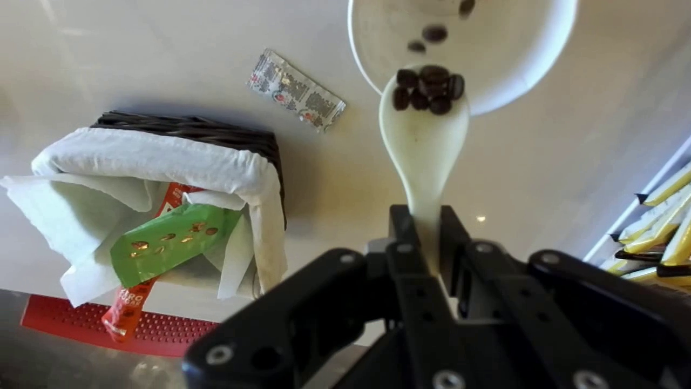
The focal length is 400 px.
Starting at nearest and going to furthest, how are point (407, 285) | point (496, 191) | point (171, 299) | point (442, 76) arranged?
point (407, 285) → point (442, 76) → point (496, 191) → point (171, 299)

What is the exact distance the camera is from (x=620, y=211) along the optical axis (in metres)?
0.350

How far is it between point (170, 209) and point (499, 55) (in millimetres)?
258

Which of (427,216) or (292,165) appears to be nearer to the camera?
(427,216)

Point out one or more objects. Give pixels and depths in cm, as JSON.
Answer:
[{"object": "white plastic spoon", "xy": [424, 143], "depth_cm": 15.6}, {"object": "paper cup", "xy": [532, 68], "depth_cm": 17.5}, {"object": "cloth-lined wicker basket", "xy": [264, 176], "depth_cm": 29.2}, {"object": "small silver sachet", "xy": [297, 91], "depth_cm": 31.4}]

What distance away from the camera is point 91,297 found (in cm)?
34.6

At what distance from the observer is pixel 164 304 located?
60.3 centimetres

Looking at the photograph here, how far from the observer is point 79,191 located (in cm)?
29.7

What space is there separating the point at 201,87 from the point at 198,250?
135mm

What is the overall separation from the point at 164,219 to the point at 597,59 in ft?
1.052

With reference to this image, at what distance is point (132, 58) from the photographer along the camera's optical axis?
32.0 centimetres

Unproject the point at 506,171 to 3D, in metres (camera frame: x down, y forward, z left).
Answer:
(-0.021, 0.340, -0.135)

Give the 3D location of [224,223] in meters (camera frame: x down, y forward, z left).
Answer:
(0.023, 0.329, 0.103)

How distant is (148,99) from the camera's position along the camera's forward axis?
0.344m

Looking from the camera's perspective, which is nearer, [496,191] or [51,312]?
[496,191]

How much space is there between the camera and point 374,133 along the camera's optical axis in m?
0.334

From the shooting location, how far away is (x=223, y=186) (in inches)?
10.92
